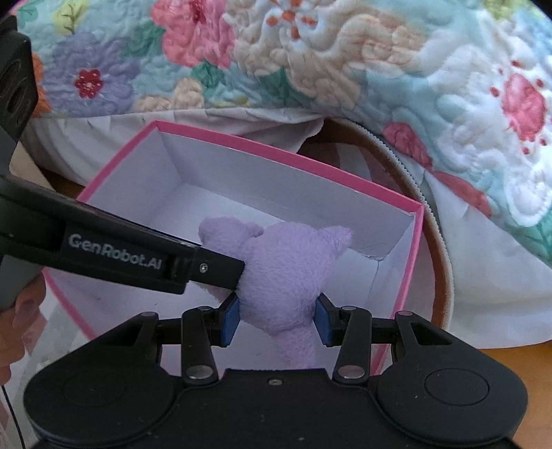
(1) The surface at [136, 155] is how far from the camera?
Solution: ~0.242 m
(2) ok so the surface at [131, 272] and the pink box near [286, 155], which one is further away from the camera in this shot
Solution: the pink box near [286, 155]
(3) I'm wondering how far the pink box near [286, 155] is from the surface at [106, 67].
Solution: ~0.270 m
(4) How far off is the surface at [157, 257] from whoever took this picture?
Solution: ~0.081 m
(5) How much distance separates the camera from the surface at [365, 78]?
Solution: ~0.130 m
